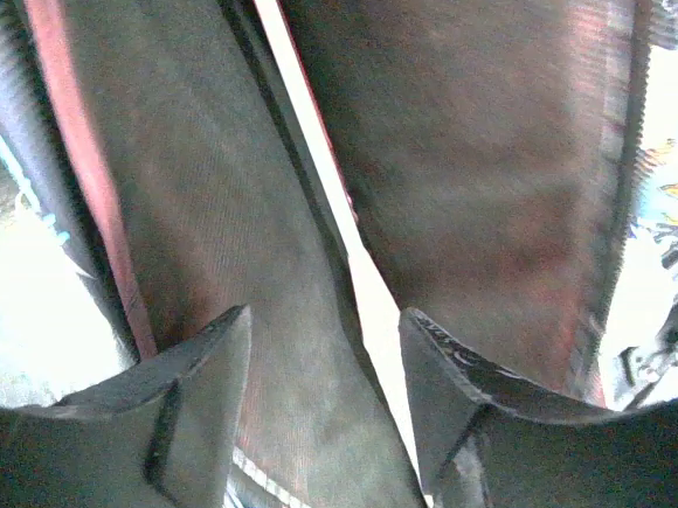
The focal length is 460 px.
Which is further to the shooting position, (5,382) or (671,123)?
(671,123)

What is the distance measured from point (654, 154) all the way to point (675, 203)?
33 millimetres

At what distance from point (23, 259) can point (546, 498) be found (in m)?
0.23

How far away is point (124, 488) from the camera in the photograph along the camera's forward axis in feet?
0.20

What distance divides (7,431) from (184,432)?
1.74 inches

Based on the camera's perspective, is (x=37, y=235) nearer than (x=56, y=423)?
No

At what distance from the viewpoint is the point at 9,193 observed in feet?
0.64

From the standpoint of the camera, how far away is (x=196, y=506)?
9.1 cm

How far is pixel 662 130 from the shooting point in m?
0.28

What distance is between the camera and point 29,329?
0.21 metres

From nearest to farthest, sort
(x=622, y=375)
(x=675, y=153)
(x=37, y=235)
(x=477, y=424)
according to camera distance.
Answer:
(x=477, y=424), (x=37, y=235), (x=675, y=153), (x=622, y=375)

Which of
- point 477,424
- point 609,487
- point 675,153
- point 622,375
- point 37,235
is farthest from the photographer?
point 622,375

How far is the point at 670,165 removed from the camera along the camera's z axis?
0.28 meters

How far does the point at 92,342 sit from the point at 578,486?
23.2 cm

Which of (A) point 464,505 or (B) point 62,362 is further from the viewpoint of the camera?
(B) point 62,362

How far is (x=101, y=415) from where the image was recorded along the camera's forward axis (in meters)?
0.06

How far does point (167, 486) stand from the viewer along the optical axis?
74mm

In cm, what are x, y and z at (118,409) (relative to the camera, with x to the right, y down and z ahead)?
(-3.3, 2.3, 6.7)

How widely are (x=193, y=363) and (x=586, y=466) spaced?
0.07 meters

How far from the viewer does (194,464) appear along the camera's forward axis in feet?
0.29

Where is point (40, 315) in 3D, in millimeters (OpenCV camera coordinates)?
(-143, 30, 213)

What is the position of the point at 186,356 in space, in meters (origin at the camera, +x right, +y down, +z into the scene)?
(-0.033, 0.022, 0.098)

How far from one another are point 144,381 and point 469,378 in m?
0.06
